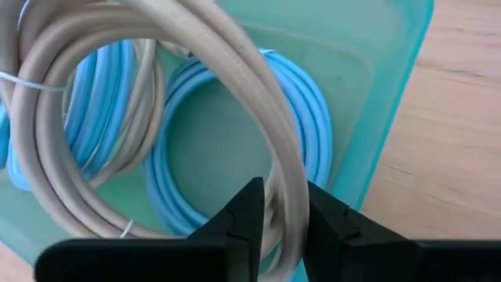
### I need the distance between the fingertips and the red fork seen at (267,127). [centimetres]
Not in frame.

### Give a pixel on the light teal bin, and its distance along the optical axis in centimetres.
(391,78), 13.6 centimeters

